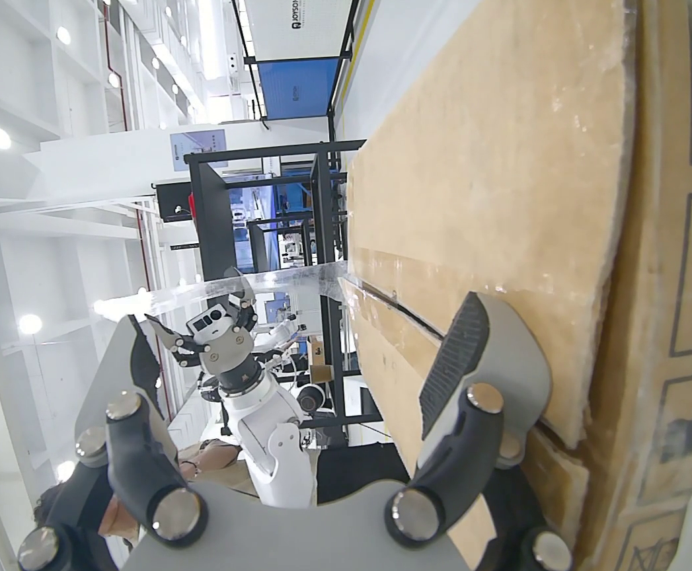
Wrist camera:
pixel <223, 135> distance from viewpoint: 115.4 inches
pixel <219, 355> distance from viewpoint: 14.7 inches
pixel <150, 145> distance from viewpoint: 111.3 inches
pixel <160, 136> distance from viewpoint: 111.2 inches
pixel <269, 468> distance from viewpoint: 16.6 inches
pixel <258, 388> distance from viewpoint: 15.9 inches
